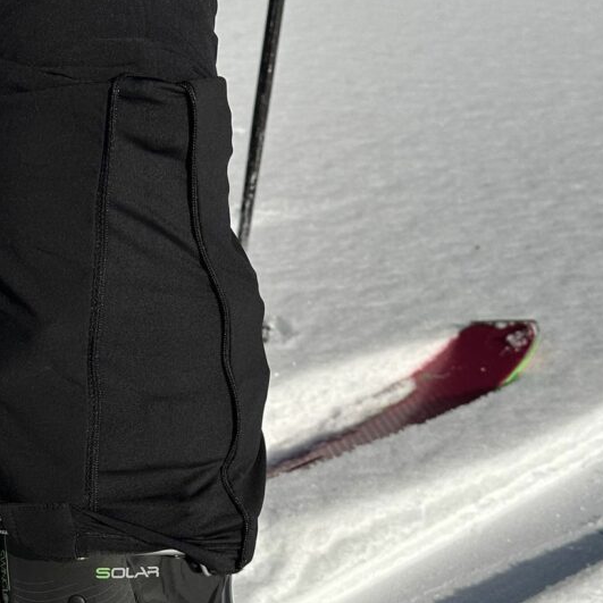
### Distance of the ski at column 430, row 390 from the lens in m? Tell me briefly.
About 1.72 m.

